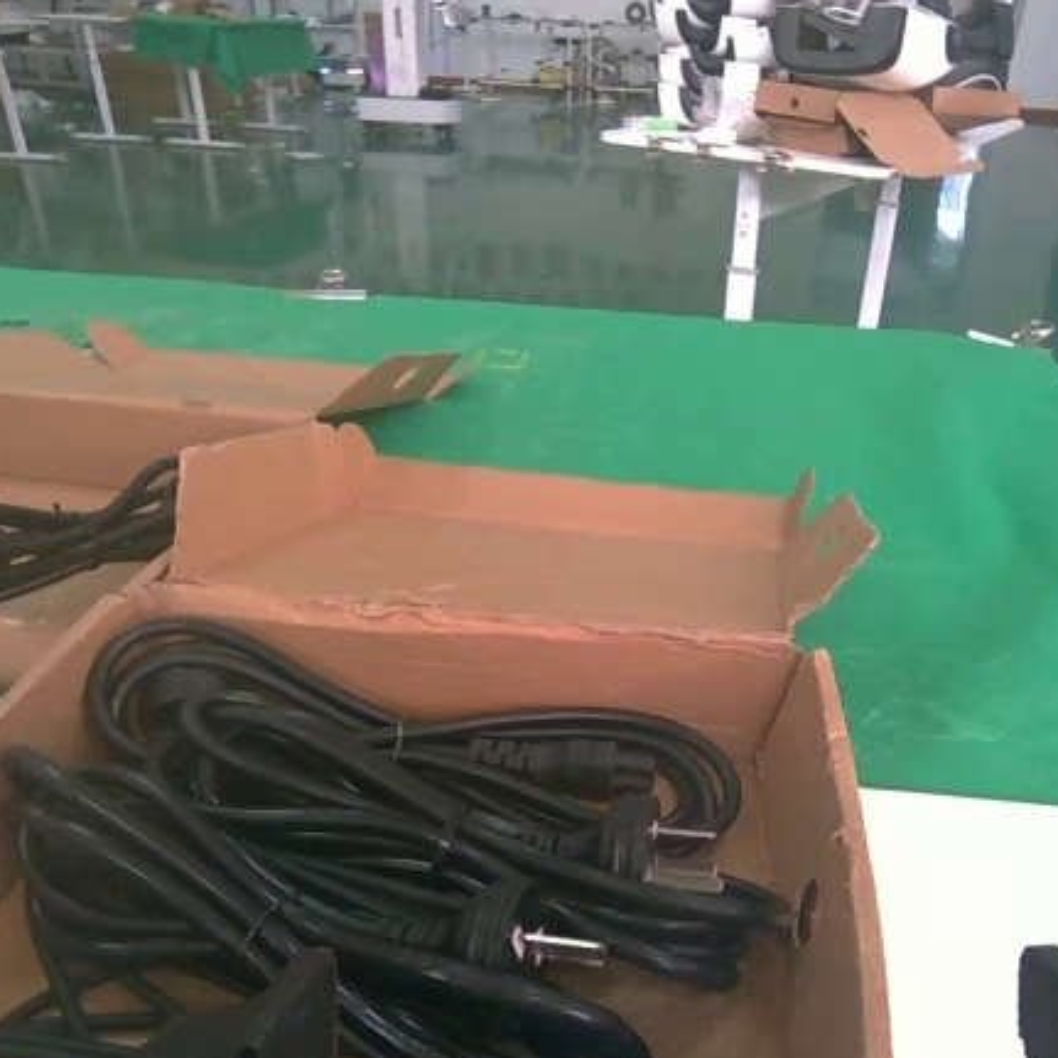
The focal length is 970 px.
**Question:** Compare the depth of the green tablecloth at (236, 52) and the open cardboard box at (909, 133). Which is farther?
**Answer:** My answer is the green tablecloth.

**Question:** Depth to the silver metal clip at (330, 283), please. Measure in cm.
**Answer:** Around 86.2 cm.

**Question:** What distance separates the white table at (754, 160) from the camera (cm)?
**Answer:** About 162.9 cm from the camera.

